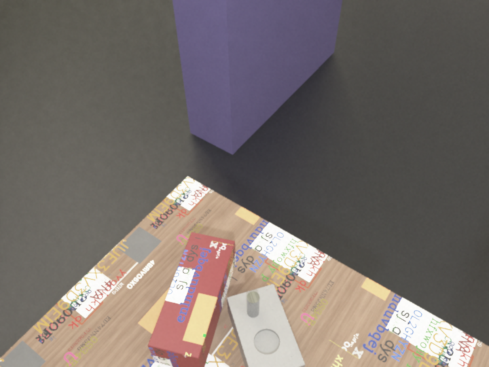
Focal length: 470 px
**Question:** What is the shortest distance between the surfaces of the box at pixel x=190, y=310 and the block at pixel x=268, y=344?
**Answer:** About 0.9 cm.

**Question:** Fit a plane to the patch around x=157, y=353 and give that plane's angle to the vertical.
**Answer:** About 0 deg.

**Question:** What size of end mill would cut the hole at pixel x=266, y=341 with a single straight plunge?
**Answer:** About 3.3 cm.

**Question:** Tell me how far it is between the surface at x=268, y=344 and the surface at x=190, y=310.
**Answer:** About 10.7 cm.

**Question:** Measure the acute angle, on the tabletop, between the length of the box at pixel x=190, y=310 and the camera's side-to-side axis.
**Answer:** About 76 deg.

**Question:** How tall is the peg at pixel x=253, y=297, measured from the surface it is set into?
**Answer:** About 4.2 cm.

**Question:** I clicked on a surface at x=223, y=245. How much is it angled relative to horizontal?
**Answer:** About 0 deg.

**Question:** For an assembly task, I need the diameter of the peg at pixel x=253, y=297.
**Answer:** About 1.6 cm.

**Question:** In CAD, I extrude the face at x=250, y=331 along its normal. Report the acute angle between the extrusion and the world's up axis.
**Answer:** About 0 deg.

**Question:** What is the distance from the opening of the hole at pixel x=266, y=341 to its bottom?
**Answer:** About 0.5 cm.

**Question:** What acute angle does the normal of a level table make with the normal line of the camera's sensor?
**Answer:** About 40 deg.

